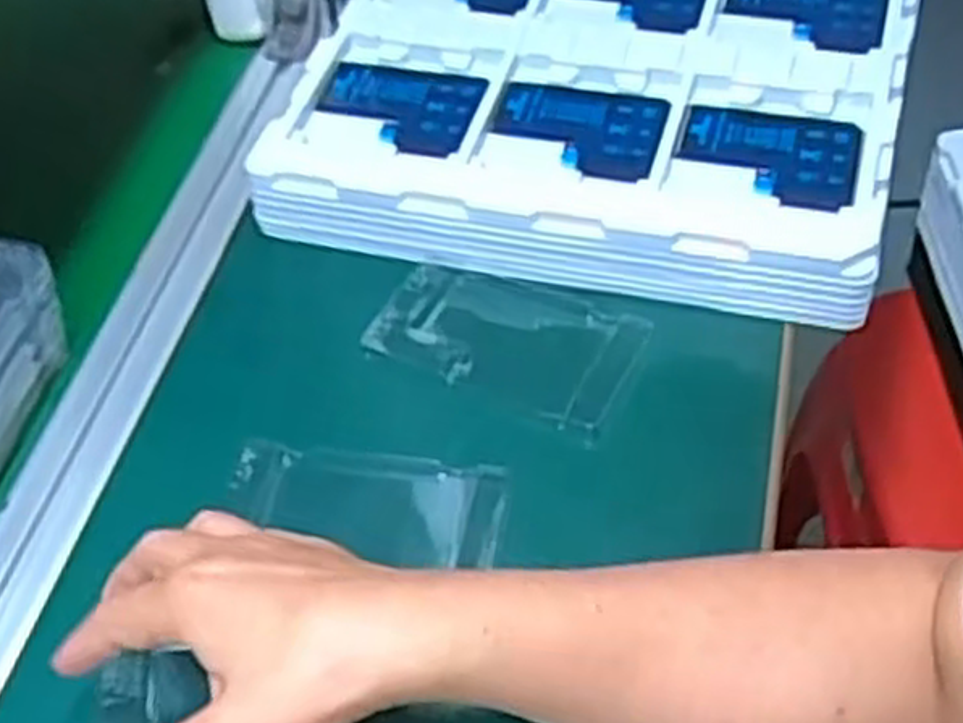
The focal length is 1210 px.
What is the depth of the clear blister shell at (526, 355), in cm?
59.5
